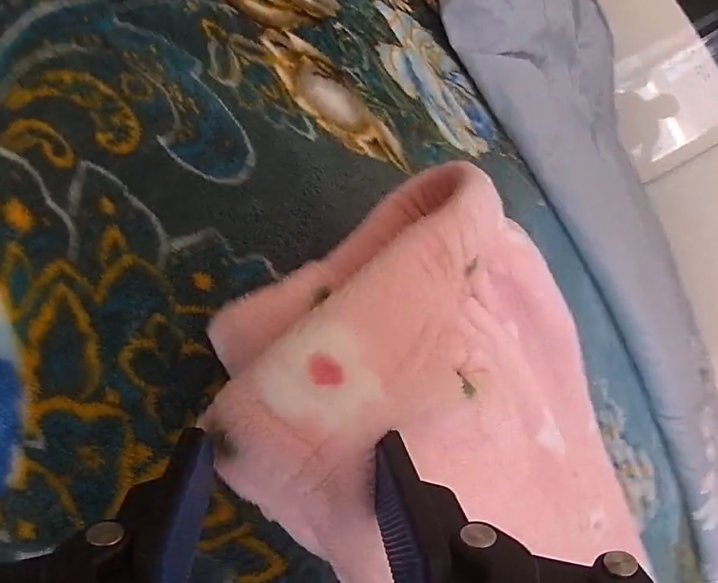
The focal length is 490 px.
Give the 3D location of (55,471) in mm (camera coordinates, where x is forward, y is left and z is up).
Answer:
(109, 82, -49)

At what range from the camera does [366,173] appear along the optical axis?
29.9 centimetres

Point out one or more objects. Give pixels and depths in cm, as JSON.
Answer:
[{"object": "floral blanket", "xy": [85, 149], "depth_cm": 15.7}]

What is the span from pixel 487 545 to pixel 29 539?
0.11 m

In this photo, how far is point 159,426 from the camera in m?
0.14

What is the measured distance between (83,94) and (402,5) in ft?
1.54

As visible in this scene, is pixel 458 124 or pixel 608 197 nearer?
pixel 458 124

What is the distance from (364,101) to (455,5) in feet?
0.96

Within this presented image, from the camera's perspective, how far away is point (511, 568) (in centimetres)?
6.8

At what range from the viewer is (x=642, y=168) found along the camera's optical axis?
1609mm

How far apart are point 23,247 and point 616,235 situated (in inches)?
25.72

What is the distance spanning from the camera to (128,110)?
18.0 centimetres

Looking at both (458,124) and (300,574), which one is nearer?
(300,574)

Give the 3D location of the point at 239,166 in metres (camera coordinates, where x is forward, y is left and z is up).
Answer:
(0.218, 0.054, 0.058)

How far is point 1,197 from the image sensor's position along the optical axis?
0.407ft

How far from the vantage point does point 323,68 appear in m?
0.32

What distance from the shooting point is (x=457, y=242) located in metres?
0.18

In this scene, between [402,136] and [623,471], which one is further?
[623,471]
